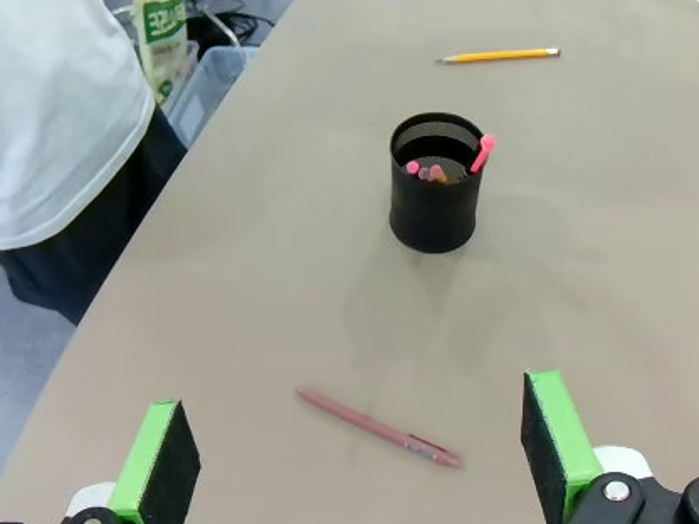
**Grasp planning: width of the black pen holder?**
About 7.3 centimeters.

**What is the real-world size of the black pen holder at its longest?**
About 12.5 centimeters.

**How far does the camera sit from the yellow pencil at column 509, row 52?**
About 71.3 centimeters.

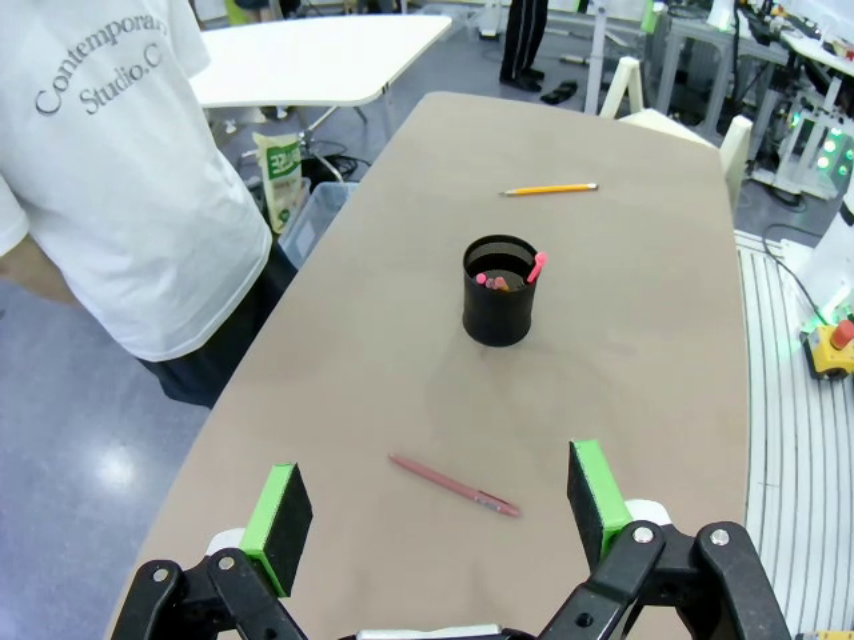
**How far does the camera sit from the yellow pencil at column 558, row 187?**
About 71.2 centimeters.

